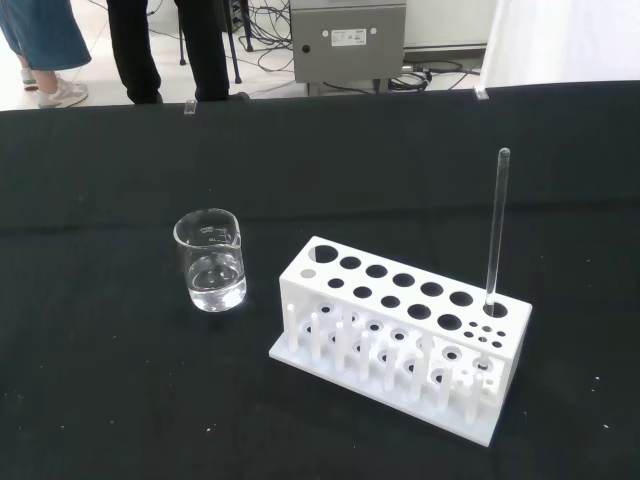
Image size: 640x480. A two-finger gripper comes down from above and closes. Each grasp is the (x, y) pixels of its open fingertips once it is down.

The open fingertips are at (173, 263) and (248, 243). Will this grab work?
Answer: Yes

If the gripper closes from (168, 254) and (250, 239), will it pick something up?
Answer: Yes

